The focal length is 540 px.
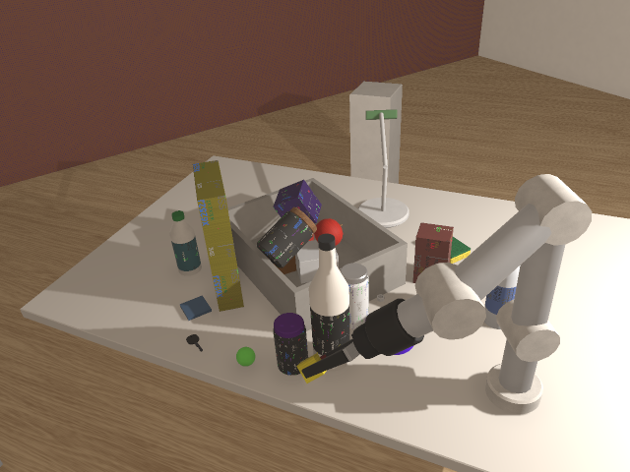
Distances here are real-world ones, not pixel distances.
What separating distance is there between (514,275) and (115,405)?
149.3cm

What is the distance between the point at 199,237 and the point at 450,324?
37.24 inches

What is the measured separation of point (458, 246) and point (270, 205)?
1.649 feet

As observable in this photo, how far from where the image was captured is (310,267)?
130.7 centimetres

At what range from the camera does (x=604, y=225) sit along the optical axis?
58.03 inches

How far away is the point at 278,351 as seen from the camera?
106.5 centimetres

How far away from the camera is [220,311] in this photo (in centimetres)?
126.1

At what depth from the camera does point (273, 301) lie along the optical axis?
125.8 centimetres

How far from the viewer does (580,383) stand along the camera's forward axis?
1.050 metres

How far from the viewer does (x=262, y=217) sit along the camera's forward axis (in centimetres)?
148.0

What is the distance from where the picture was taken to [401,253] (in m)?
1.251

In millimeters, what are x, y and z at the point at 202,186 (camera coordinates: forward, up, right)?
(1139, 106, -240)

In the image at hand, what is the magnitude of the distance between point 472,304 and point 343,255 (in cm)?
71.0

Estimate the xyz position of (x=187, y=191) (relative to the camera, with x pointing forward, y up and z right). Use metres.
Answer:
(1.755, 0.147, -0.418)

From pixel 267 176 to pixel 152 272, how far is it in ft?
1.874

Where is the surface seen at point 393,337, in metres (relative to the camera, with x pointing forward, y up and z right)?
(0.789, -0.147, 0.112)

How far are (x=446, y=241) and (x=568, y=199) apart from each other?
0.468 metres

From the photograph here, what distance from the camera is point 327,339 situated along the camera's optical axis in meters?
1.050
